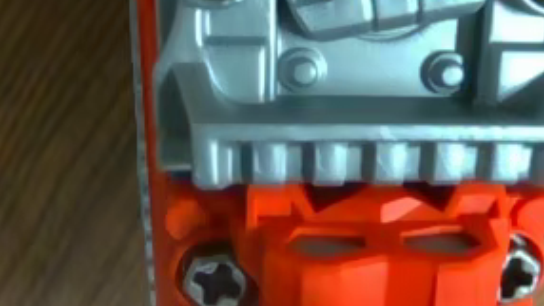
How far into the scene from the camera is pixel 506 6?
74mm

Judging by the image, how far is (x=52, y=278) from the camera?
0.147 m

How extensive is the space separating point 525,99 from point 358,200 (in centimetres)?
2.5

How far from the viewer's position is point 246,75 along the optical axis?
7.5cm

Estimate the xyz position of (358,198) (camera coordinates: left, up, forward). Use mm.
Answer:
(-11, -6, 76)

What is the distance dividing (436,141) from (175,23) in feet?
0.111

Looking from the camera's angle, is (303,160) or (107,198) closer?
(303,160)

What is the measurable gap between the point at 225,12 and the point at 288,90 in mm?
12

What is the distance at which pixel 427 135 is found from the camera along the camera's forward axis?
0.072 metres

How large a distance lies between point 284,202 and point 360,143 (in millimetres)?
12

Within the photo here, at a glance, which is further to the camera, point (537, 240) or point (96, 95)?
point (96, 95)

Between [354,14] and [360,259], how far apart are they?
0.029m

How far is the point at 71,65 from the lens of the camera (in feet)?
0.435

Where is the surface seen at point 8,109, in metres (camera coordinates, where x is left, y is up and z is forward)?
(0.056, 0.009, 0.135)

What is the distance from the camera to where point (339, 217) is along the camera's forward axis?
0.251 ft

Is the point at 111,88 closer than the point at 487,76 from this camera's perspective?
No

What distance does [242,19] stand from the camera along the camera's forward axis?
0.241ft

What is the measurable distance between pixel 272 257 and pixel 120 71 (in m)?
0.074

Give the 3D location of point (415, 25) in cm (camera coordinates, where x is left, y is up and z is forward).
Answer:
(-1.7, 1.5, 7.4)

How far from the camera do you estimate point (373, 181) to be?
74 mm

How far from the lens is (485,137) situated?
0.073 metres
